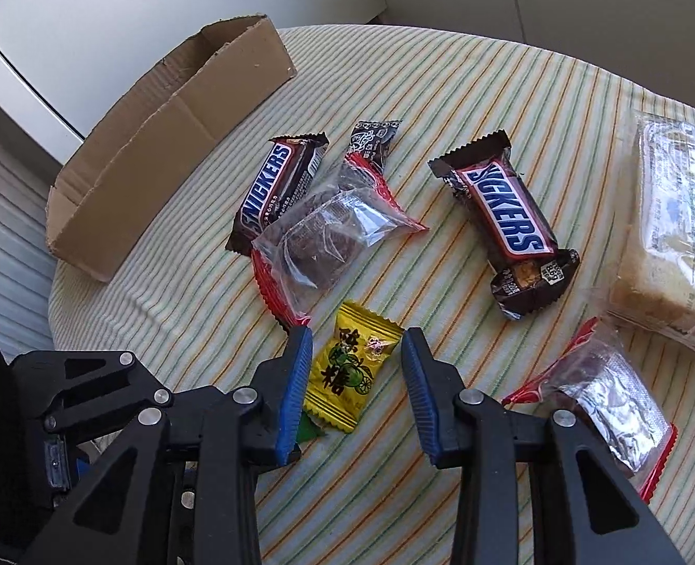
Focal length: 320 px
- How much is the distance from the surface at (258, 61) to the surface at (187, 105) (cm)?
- 6.9 centimetres
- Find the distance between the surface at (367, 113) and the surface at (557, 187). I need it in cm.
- 12.3 centimetres
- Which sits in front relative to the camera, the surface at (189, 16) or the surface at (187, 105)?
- the surface at (187, 105)
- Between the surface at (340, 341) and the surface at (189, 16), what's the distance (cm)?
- 44.8 centimetres
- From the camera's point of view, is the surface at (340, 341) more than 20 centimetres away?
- no
